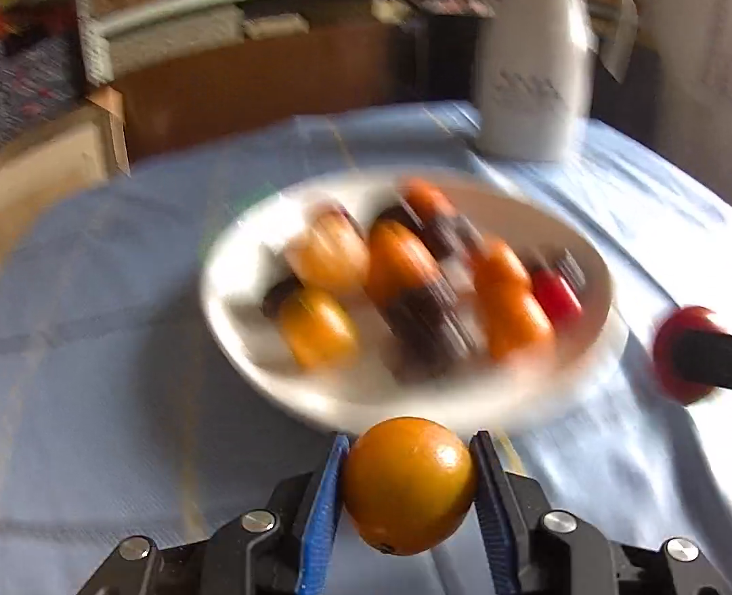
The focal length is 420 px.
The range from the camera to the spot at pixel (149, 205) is 44 cm.
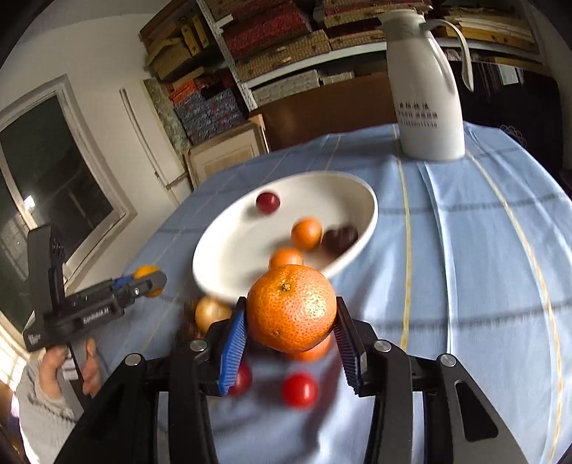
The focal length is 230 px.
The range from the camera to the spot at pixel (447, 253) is 20 cm.
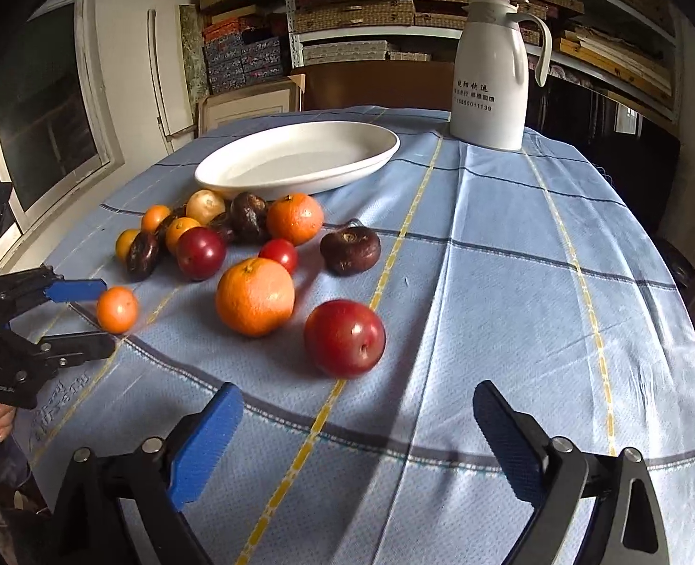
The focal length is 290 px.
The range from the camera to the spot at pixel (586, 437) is 10 cm.
